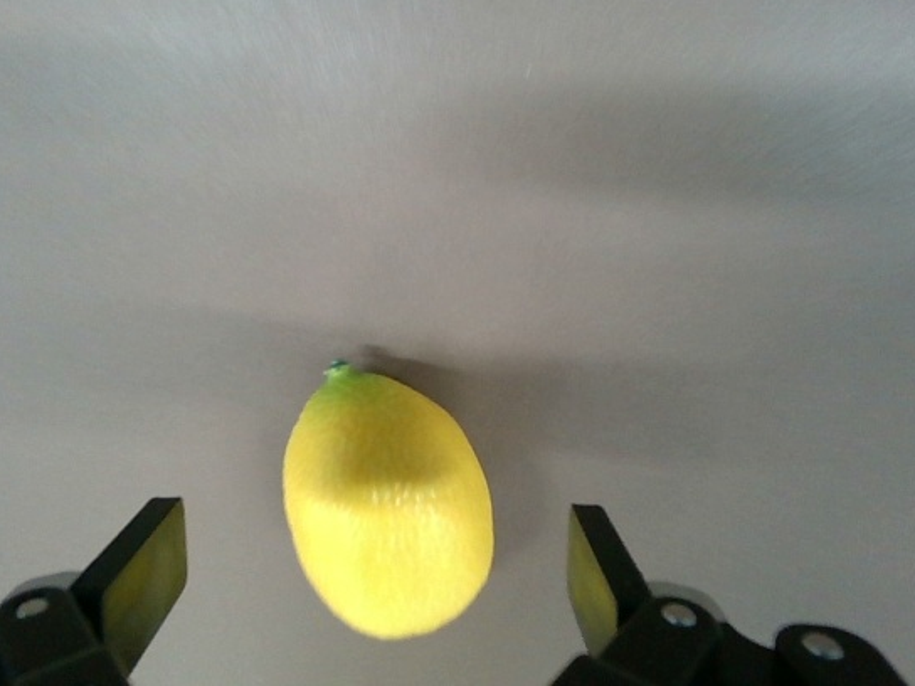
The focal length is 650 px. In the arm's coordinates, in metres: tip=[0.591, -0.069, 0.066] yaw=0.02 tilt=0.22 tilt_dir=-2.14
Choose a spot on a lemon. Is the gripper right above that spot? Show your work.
Lemon: pixel (389, 503)
Where the gripper would land: (387, 506)
Gap right in the image: about 0.001 m
Gap up in the image: about 0.001 m
Image right, in the arm's axes = (cos(yaw), sin(yaw)) = (cos(0.02), sin(0.02)) = (1.000, 0.020)
Image up, in the arm's axes = (-sin(yaw), cos(yaw)) = (-0.020, 1.000)
Move = gap right * image right + gap up * image up = 0.001 * (1.000, 0.020) + 0.001 * (-0.020, 1.000) = (0.001, 0.001) m
Goal = tip + move = (0.591, -0.069) + (0.001, 0.001) = (0.592, -0.068) m
Distance to move = sqrt(0.001^2 + 0.001^2) = 0.001 m
Lined up (within 0.02 m)? 0.001 < 0.02, so yes
